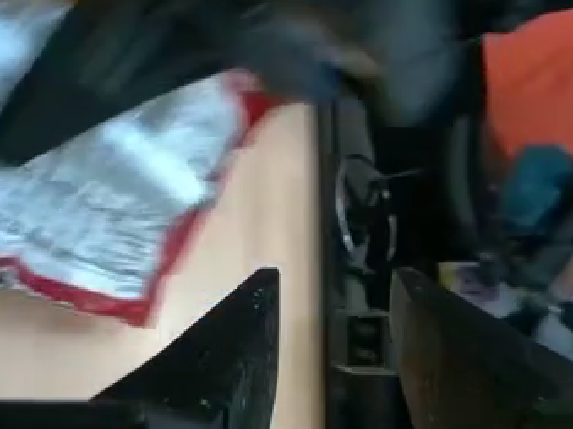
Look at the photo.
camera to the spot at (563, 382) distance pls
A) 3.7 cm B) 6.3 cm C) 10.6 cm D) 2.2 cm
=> B
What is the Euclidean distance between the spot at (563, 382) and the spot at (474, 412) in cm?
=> 1.2 cm
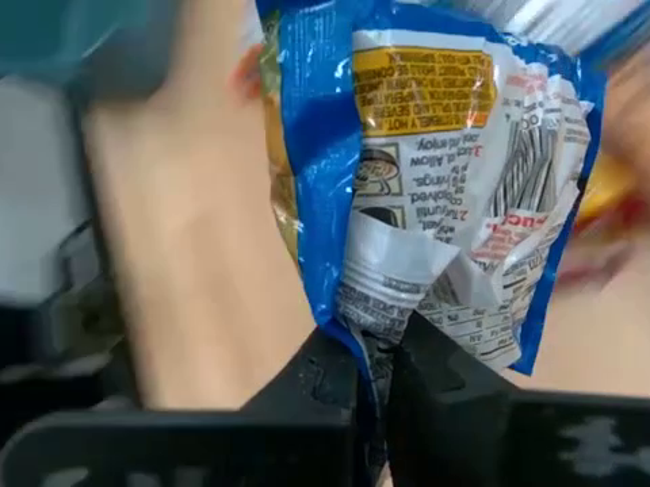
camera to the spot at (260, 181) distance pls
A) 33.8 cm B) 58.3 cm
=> A
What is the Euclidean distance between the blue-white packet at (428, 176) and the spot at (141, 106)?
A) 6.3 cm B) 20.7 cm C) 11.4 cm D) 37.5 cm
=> D
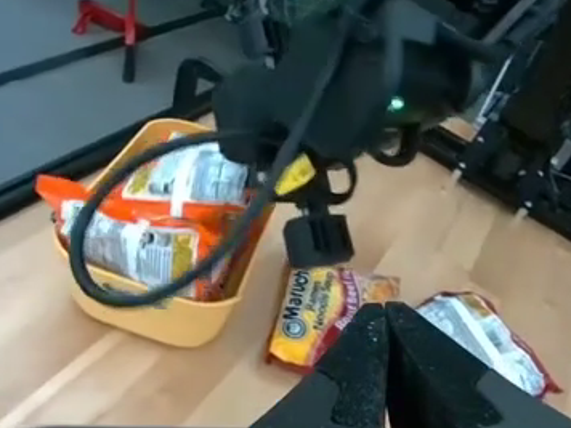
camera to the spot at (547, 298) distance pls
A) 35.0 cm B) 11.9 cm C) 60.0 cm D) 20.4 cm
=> C
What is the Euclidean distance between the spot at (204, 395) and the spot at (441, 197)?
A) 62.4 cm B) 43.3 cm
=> B
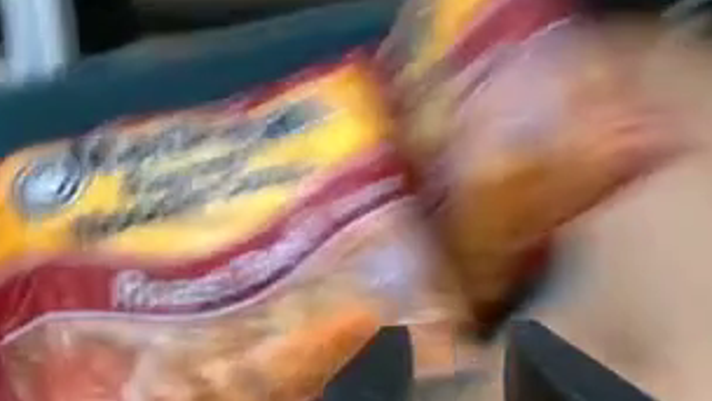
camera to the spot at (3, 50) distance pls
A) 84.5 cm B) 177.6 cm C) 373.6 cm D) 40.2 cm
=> D
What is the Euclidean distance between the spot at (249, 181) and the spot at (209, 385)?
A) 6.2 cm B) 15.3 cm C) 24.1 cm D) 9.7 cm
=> A
